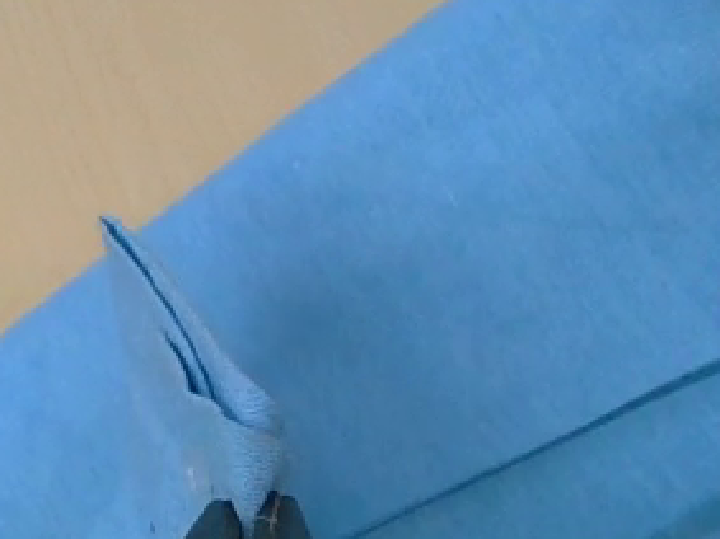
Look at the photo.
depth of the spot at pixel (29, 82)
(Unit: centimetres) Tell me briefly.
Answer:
28.1 cm.
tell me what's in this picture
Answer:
a gripper is pinching a fold of blue fabric that's spread over a light wooden-looking surface.
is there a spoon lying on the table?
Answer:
no, there's no spoon
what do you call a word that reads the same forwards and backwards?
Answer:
a palindrome
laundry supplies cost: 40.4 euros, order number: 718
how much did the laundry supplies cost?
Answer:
the laundry supplies cost 40.4 euros.
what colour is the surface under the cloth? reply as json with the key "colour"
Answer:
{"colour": "tan"}
